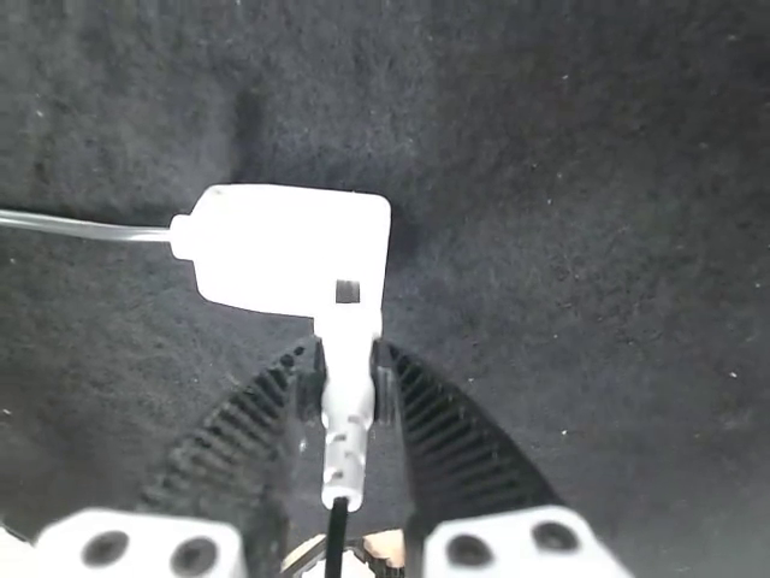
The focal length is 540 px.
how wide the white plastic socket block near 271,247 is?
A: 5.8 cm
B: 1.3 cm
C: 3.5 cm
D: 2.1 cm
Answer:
C: 3.5 cm
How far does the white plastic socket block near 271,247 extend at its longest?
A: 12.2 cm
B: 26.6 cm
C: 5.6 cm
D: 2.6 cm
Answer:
C: 5.6 cm
